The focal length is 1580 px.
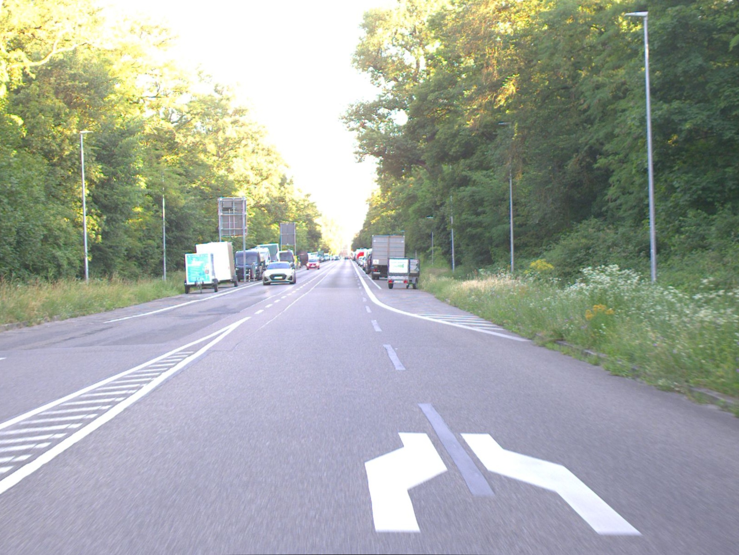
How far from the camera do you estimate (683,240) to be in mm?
50377

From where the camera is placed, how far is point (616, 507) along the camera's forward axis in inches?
411

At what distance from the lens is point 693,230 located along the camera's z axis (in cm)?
5107

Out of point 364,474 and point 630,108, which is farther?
point 630,108

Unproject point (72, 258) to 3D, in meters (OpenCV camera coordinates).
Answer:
(-13.63, -0.87, 72.49)

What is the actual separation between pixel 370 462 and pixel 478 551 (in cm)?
366

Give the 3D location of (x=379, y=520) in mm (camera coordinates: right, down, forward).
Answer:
(62, 1464, 9637)

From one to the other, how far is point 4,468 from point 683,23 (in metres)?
40.6

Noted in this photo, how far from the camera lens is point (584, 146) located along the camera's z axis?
75881mm

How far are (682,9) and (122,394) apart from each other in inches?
1458

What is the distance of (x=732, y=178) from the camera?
163ft

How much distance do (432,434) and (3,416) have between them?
480cm

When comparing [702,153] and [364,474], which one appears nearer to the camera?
[364,474]

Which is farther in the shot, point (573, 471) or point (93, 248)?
point (93, 248)

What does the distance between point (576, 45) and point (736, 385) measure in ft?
178

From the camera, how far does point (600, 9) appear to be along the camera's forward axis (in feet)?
224

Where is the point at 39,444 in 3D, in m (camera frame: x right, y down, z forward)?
(-2.81, 1.41, 13.42)

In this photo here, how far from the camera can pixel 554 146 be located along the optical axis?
76.5 m

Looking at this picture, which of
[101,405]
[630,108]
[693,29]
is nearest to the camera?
[101,405]

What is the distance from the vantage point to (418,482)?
1130 cm

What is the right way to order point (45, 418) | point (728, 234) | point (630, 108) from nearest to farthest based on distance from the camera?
point (45, 418) < point (728, 234) < point (630, 108)

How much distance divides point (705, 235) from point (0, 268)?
92.4 ft

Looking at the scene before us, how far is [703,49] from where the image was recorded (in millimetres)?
50577
